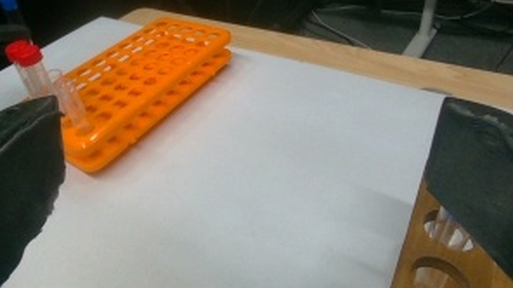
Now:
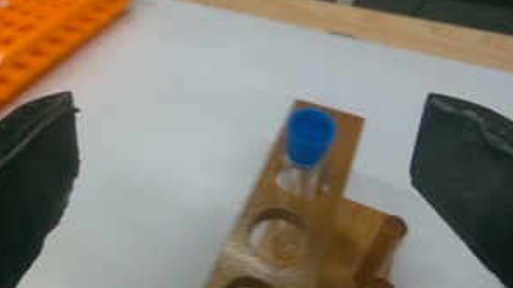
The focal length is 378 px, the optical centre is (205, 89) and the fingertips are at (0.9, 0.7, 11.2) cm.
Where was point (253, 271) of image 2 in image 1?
out of view
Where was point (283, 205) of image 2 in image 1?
[436, 254]
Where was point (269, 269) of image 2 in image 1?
out of view
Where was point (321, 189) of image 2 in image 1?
[470, 242]
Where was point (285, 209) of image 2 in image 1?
[438, 257]
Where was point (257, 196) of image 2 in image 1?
[409, 244]
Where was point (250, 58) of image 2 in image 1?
[352, 113]
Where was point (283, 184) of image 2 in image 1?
[431, 233]
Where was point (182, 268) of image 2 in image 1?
out of view
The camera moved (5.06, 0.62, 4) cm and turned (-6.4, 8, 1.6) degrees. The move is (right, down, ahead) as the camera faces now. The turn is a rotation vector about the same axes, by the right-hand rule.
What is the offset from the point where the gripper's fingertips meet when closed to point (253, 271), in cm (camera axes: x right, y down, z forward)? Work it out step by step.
Same point in image 1: out of view, so can't triangulate
Estimated depth: about 13.1 cm
Right of the camera = (x - centre x) * depth / focal length = (253 - 205) * 13.1 / 378 = 1.7 cm
Down from the camera = (y - centre y) * depth / focal length = (271 - 89) * 13.1 / 378 = 6.3 cm
From the fingertips = (right, down, depth) - fingertips = (1.7, 6.3, 13.1) - (0.9, 0.7, 11.2) = (0.8, 5.6, 1.9) cm
Between the fingers? no
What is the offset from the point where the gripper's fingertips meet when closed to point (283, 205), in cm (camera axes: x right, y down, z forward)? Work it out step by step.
Same point in image 1: (436, 254)
Lens distortion: small
With the camera's turn undone = (436, 254) rotated by (6.4, -8, -1.6) degrees = (365, 191)
Parallax in x = 365 - 283 = 82 px
Pixels from centre = 365 - 205 = 160 px
Depth = (focal length * move right - pixels from centre * move ahead) / parallax = (378 * 5.06 - 160 * 4) / 82 = (1912.68 - 640) / 82 = 1272.68 / 82 = 15.5 cm
Right of the camera = (x - centre x) * depth / focal length = (283 - 205) * 15.5 / 378 = 3.2 cm
Down from the camera = (y - centre y) * depth / focal length = (205 - 89) * 15.5 / 378 = 4.8 cm
From the fingertips = (right, down, depth) - fingertips = (3.2, 4.8, 15.5) - (0.9, 0.7, 11.2) = (2.3, 4.1, 4.3) cm
Between the fingers? no
